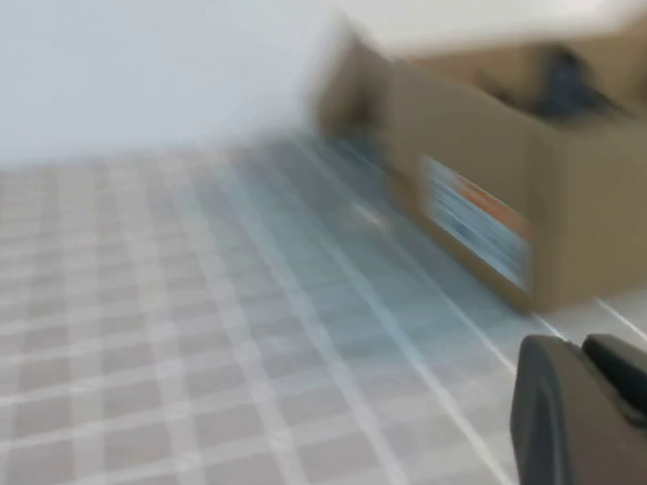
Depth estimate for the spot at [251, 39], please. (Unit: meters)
0.719m

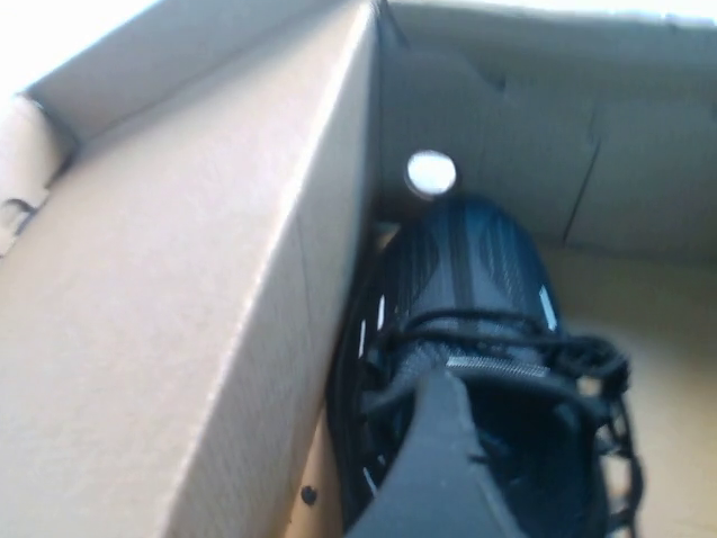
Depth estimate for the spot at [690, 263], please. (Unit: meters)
0.359m

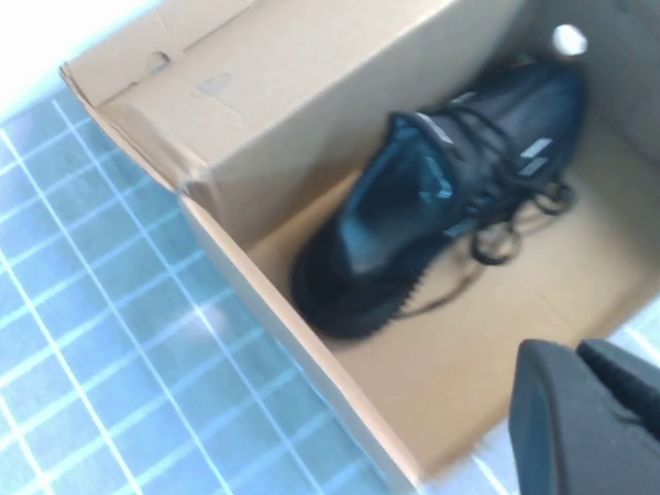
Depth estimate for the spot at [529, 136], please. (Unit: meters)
0.437m

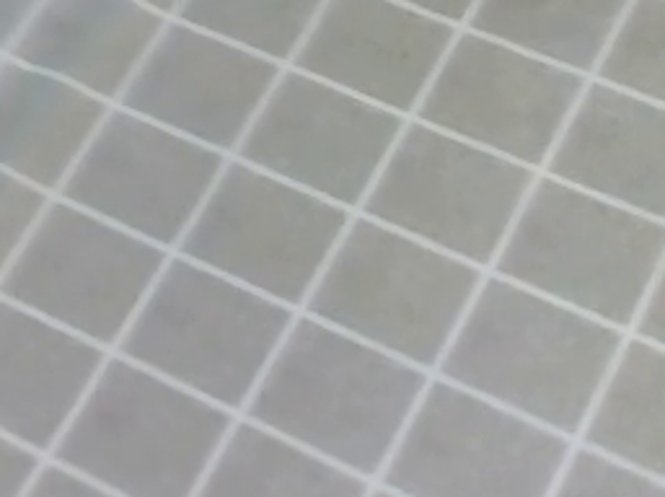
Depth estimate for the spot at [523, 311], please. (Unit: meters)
0.492m

